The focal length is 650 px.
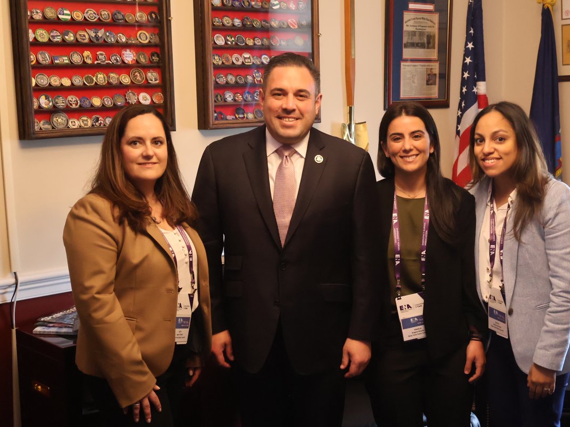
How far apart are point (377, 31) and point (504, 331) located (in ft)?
7.31

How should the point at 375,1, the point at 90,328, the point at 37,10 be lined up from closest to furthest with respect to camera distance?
the point at 90,328 → the point at 37,10 → the point at 375,1

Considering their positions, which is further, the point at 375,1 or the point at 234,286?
the point at 375,1

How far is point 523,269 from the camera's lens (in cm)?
202

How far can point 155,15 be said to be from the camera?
9.34 feet

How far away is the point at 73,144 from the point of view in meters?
2.69

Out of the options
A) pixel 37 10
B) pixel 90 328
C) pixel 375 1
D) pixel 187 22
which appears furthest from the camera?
pixel 375 1

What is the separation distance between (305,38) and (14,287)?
6.11 ft

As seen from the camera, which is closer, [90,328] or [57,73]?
[90,328]

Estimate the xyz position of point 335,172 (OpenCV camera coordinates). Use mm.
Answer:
(157, -128, 2034)

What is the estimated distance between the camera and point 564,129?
392 cm

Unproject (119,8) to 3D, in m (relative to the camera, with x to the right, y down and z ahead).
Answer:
(-0.69, -0.86, 2.74)

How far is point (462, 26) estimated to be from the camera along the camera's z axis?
4.12m

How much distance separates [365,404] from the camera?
266 centimetres

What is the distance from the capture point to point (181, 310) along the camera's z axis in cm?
193

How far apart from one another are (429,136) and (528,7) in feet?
7.90

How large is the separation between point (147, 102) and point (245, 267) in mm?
1171

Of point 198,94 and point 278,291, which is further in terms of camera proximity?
point 198,94

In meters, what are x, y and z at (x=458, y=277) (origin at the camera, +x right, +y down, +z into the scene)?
(0.57, 0.21, 2.12)

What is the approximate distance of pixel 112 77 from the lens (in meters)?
2.74

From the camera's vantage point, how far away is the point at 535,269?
2.00m

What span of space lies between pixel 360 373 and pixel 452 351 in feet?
1.03

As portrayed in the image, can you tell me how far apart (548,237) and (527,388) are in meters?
0.49
